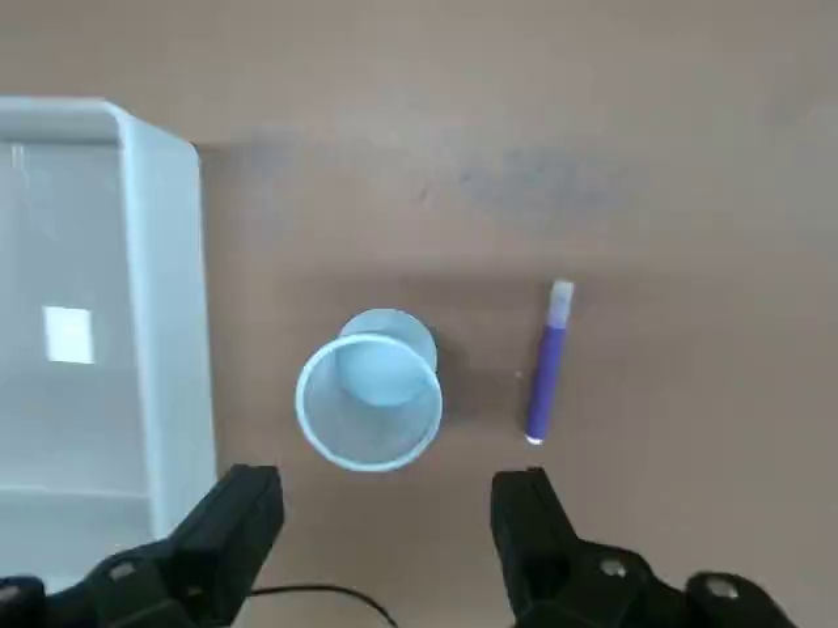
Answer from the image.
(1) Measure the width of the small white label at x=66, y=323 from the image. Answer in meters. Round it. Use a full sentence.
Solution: The true width of the small white label at x=66, y=323 is 0.04 m.
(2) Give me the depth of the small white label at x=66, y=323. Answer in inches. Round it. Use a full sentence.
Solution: The small white label at x=66, y=323 is at a depth of 16 in.
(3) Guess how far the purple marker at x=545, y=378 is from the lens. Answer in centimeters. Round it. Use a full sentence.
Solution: From the lens, the purple marker at x=545, y=378 is about 40 cm away.
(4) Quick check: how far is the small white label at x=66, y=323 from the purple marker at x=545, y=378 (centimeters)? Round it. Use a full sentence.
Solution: The direct distance between the small white label at x=66, y=323 and the purple marker at x=545, y=378 works out to 39 cm.
